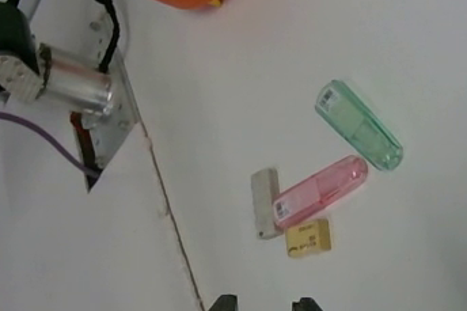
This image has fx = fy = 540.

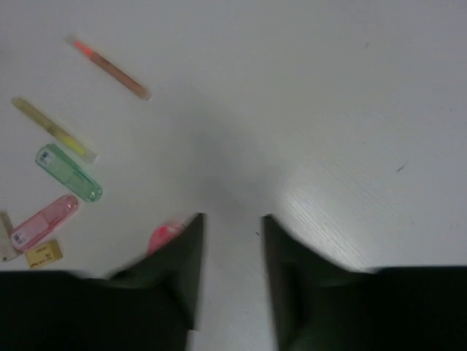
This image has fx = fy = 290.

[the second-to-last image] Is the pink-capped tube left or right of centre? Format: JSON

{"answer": "right"}

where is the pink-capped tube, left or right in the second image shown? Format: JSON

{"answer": "left"}

